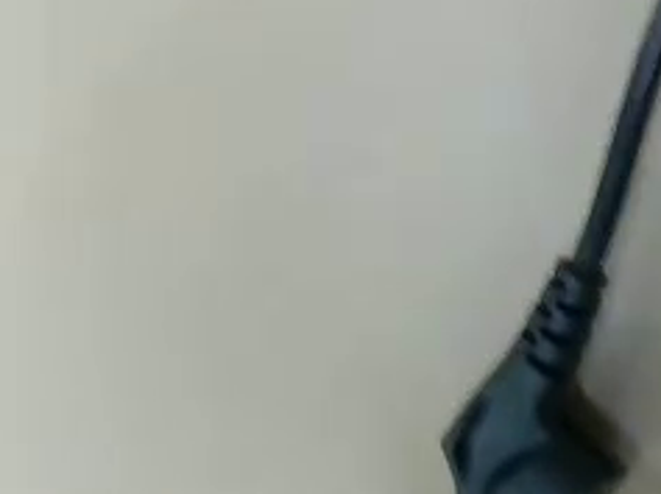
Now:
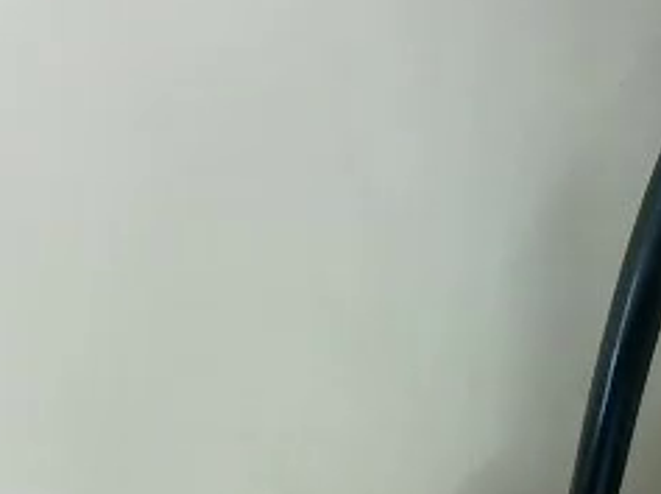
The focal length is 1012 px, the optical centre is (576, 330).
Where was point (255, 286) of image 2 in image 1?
[433, 100]
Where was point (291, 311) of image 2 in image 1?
[457, 117]
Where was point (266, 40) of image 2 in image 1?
out of view
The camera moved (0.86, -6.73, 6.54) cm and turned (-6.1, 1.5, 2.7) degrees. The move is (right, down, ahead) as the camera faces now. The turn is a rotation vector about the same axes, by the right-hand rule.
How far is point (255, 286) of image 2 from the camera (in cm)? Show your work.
In image 1: (433, 100)
Lens distortion: too large to triangulate
Depth by eye ≈ 15.2 cm
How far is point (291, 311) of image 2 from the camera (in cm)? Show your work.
In image 1: (457, 117)
Lens distortion: too large to triangulate
Depth by eye ≈ 15.3 cm
